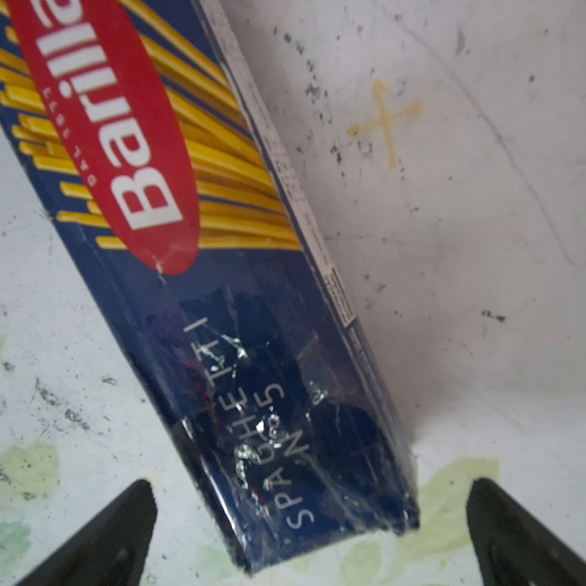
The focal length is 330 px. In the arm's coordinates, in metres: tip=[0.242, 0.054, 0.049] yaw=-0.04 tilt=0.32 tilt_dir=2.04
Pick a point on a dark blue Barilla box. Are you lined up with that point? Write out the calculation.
Dark blue Barilla box: at (207, 304)
Where the gripper would land: (309, 489)
Offset right in the picture ≈ -0.027 m
Offset up in the picture ≈ 0.052 m
Picture right, in the arm's axes = (cos(yaw), sin(yaw)) = (cos(-0.04), sin(-0.04)) = (0.999, -0.040)
Picture up, in the arm's axes = (-sin(yaw), cos(yaw)) = (0.040, 0.999)
Move = offset right × picture right + offset up × picture up = -0.027 × (0.999, -0.040) + 0.052 × (0.040, 0.999) = (-0.025, 0.053) m
Target = tip + move = (0.242, 0.054) + (-0.025, 0.053) = (0.217, 0.107) m
Length of the move = √((-0.025)² + 0.053²) = 0.059 m
Lined up (within 0.02 m)? 0.059 ≥ 0.02, so no
